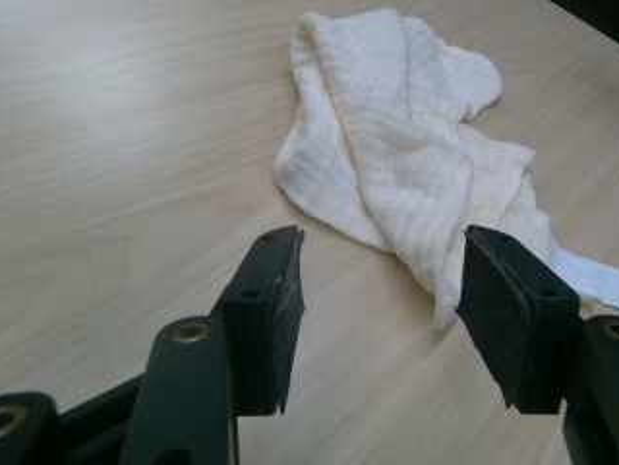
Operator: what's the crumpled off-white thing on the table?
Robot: It's a piece of soft, crinkly cloth.
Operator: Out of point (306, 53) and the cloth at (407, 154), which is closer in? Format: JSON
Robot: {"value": "cloth at (407, 154)"}
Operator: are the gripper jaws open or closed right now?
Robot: open
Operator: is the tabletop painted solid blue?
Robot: No, the tabletop is a light wood grain.
